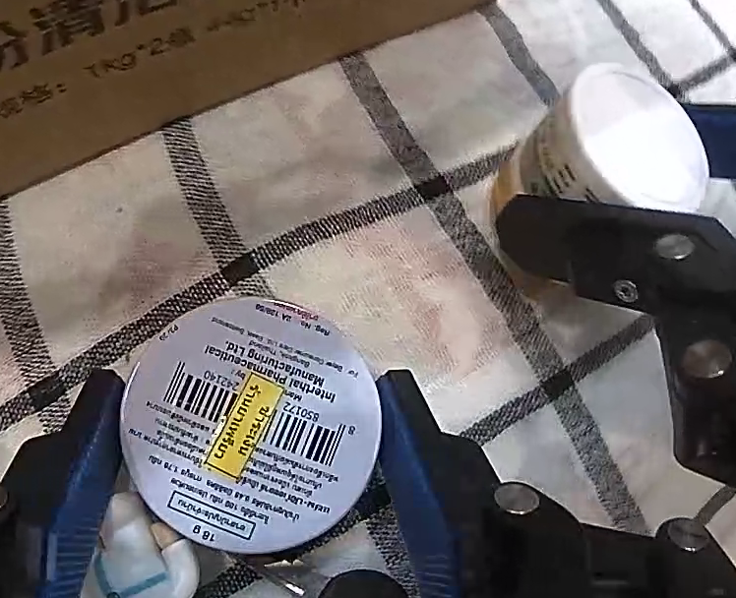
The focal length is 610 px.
how much behind the spot at pixel 688,364 is the spot at pixel 107,285 54mm.
Give me the depth of the spot at pixel 385,395. 113mm.
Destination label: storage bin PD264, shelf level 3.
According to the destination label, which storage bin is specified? The specified storage bin is PD264.
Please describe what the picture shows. Two robotic grippers are above a checked cloth, one with a round, flat labelled container between its jaws and the other at a white-topped container, with a cardboard box in the upper left.
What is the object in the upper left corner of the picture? It is a brown cardboard box with dark printed characters on it.
Tell me which of the round tin at 250,438 and the spot at pixel 712,173 sits nearer to the lens. The round tin at 250,438.
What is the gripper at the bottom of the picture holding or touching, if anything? The gripper is holding a round, flat container with a printed white label and a yellow sticker.
